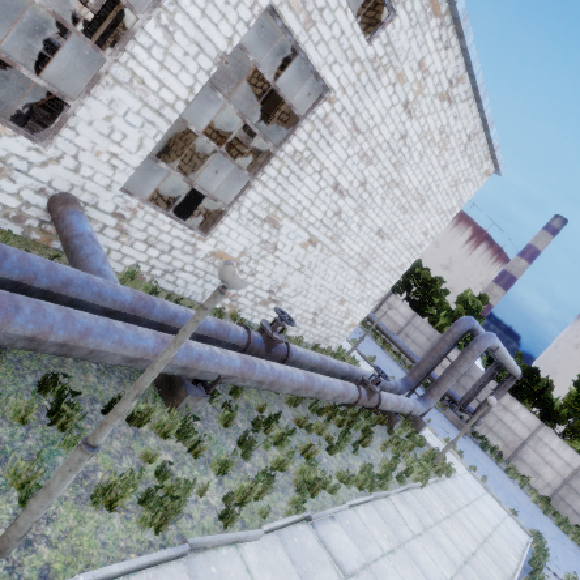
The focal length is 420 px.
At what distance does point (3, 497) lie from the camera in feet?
14.5

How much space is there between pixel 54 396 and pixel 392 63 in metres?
11.0

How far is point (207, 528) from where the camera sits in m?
6.04

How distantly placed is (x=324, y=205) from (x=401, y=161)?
3.33 metres

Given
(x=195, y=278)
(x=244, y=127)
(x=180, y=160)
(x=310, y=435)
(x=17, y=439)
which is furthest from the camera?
(x=180, y=160)

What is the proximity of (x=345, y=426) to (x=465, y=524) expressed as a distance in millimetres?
4933

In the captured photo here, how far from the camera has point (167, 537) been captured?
548 centimetres

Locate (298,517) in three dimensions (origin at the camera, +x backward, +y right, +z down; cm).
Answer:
(-746, 15, 374)

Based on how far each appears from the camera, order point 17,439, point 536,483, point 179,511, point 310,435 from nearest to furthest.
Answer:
point 17,439
point 179,511
point 310,435
point 536,483

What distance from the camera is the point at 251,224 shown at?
1178cm

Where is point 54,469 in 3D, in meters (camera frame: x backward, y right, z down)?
(-5.05, -2.68, 2.01)

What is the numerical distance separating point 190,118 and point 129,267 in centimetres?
750

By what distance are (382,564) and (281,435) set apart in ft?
9.58

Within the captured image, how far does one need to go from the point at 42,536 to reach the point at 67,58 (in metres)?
24.9

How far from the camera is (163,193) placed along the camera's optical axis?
14.4m

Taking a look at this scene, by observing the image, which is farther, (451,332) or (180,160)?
(451,332)

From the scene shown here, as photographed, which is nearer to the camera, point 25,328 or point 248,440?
point 25,328

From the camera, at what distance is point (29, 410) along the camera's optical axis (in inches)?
202

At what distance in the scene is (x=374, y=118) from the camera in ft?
38.9

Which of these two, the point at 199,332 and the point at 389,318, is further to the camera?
the point at 389,318

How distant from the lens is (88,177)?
27.4 ft

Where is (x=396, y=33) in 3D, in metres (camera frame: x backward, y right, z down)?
(-10.36, 2.83, -6.83)

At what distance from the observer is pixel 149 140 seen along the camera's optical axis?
8.57 metres
